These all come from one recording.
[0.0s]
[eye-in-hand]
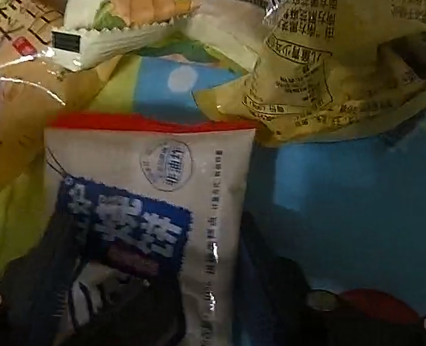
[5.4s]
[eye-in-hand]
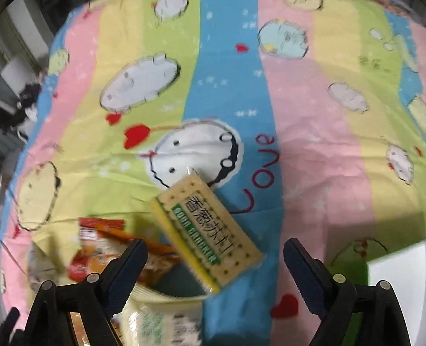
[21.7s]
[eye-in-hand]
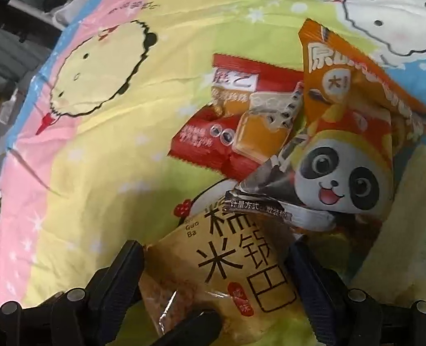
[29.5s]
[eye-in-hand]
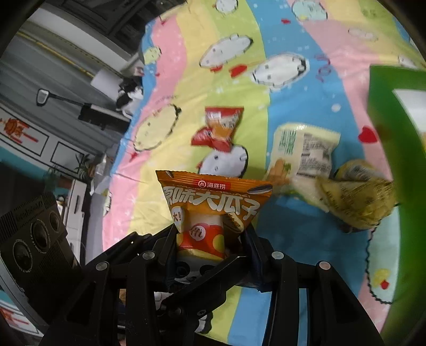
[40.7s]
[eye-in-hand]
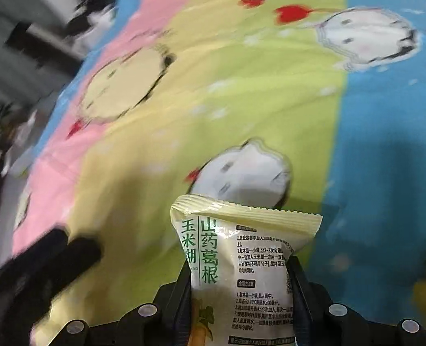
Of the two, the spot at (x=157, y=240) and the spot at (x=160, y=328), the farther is the spot at (x=157, y=240).
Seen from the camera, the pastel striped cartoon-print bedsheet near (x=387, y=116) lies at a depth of 5.7 inches.
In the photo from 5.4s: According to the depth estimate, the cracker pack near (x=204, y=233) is 5.7 inches from the camera.
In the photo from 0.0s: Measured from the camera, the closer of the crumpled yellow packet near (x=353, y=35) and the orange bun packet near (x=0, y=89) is the crumpled yellow packet.
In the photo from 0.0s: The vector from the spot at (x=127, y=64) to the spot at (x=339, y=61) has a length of 3.6 inches.
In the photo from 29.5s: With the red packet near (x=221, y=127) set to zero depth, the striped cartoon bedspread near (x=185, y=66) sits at 7.5 inches.
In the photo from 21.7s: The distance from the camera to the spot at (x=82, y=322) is 2.4 inches.
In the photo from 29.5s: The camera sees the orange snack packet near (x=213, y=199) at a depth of 3.8 inches.
